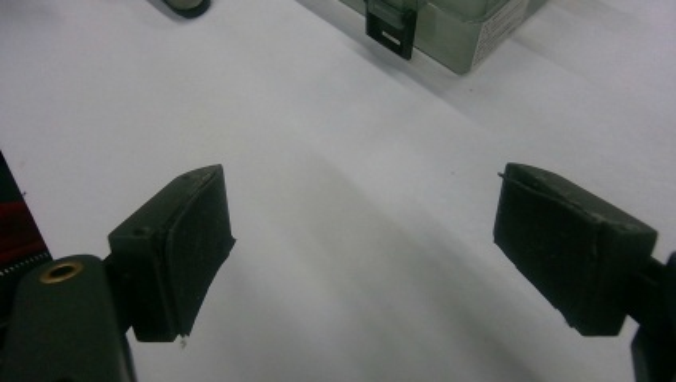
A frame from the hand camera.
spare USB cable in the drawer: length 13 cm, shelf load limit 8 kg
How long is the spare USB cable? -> 13 cm
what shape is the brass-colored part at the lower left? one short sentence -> It's a round ring with a hole in the middle.
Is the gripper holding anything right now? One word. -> No
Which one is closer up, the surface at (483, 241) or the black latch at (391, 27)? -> The surface at (483, 241).
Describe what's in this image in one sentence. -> Two dark gripper fingers are spread open over a white surface, with part of a greenish-grey translucent plastic case at the top.
